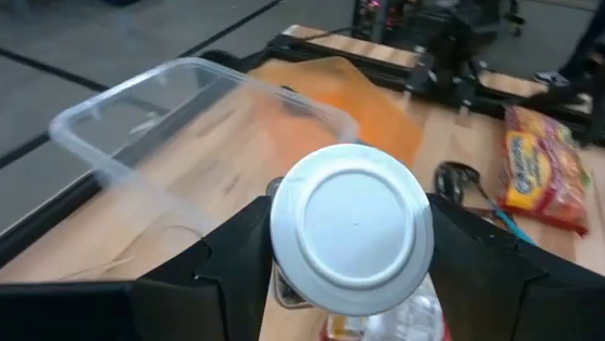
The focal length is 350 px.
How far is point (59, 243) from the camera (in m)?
0.397
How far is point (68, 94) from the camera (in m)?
2.133
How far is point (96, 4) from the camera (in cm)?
321.9
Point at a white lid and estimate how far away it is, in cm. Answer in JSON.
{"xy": [352, 215], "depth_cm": 9.1}
